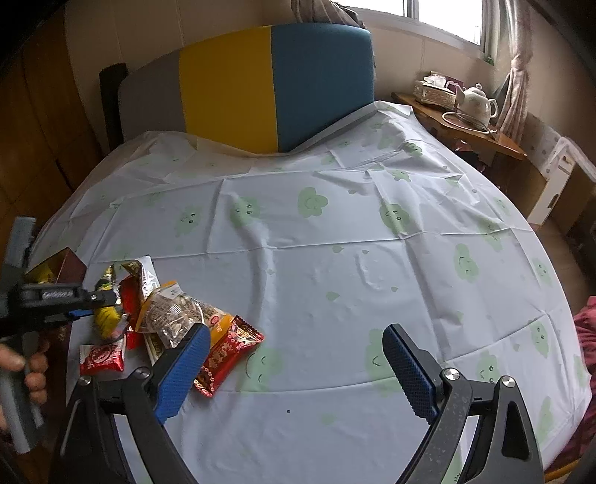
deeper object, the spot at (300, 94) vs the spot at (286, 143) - The spot at (286, 143).
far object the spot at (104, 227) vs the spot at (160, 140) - The spot at (160, 140).
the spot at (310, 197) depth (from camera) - 0.337 metres.
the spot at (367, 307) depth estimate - 0.226 metres.
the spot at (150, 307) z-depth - 0.187 metres.
